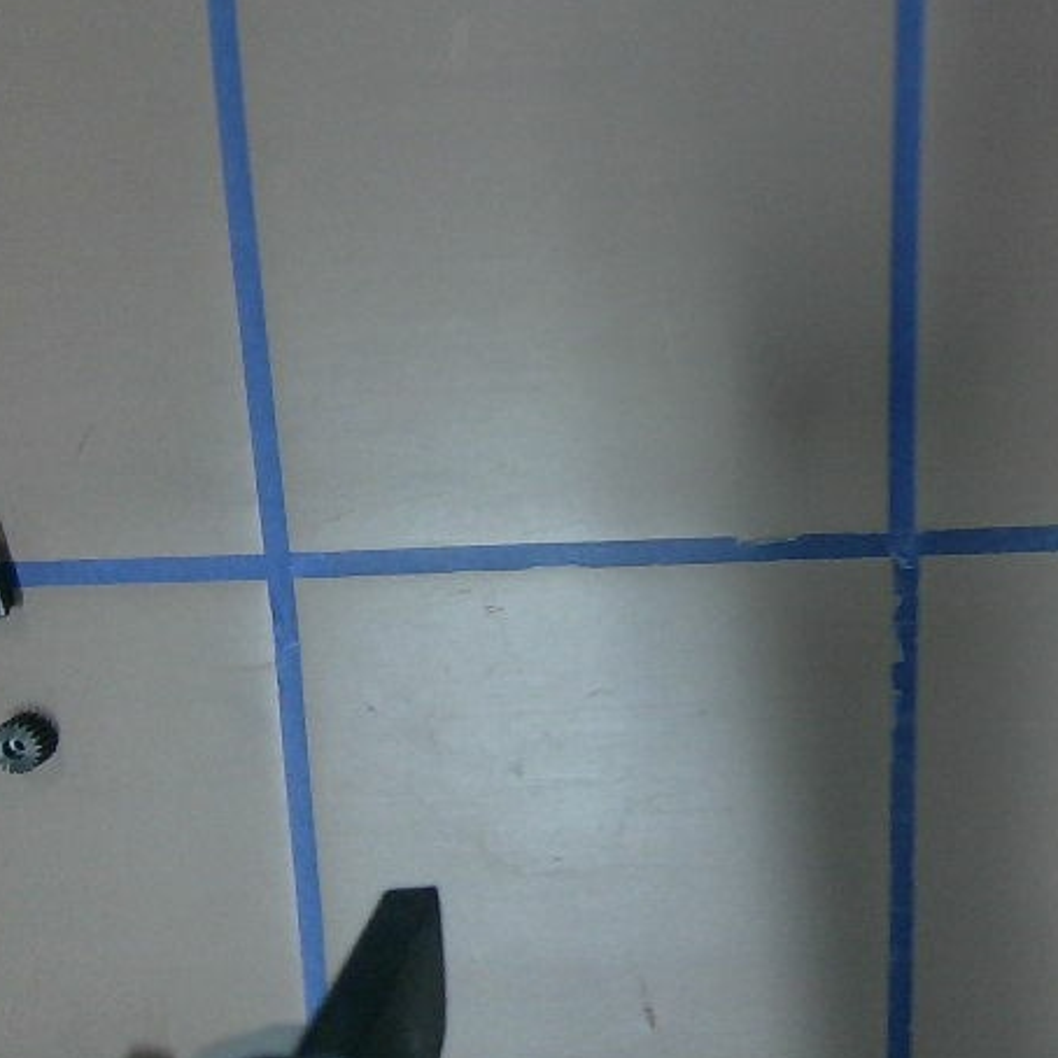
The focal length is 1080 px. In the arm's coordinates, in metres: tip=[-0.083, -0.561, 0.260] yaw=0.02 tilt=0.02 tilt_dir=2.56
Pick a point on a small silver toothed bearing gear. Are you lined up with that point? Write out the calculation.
Small silver toothed bearing gear: at (26, 739)
Going straight down, the gripper lands at: (729, 597)
Offset right in the image ≈ -0.275 m
Offset up in the image ≈ -0.050 m
Image right, in the arm's axes = (cos(yaw), sin(yaw)) = (cos(0.02), sin(0.02)) = (1.000, 0.020)
Image up, in the arm's axes = (-sin(yaw), cos(yaw)) = (-0.020, 1.000)
Move = offset right × image right + offset up × image up = -0.275 × (1.000, 0.020) + (-0.050) × (-0.020, 1.000) = (-0.274, -0.056) m
Goal = tip + move = (-0.083, -0.561) + (-0.274, -0.056) = (-0.357, -0.617) m
Length of the move = √((-0.274)² + (-0.056)²) = 0.280 m
Lined up (within 0.02 m)? 0.280 ≥ 0.02, so no
